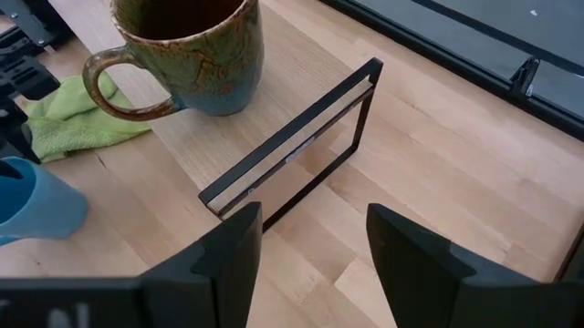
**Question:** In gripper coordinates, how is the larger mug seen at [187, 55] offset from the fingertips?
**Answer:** 79mm to the left, 55mm up, 110mm forward

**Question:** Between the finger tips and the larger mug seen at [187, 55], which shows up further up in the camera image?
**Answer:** The larger mug seen at [187, 55]

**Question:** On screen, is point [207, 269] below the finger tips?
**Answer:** Yes

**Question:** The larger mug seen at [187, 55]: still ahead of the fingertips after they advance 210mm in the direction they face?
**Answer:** No

